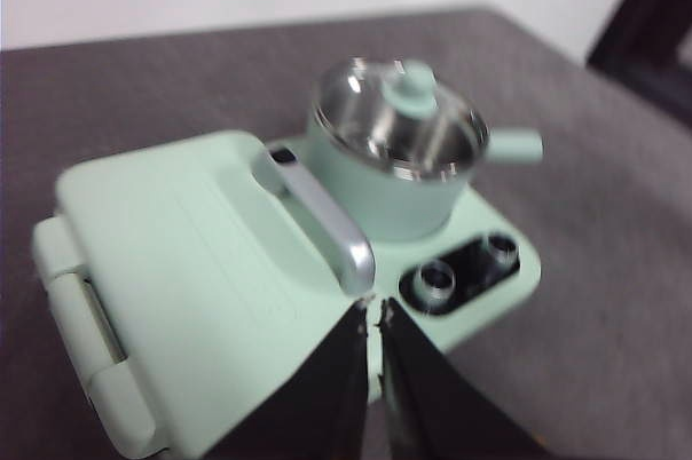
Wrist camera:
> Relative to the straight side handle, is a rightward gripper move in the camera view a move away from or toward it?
toward
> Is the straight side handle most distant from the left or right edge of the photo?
left
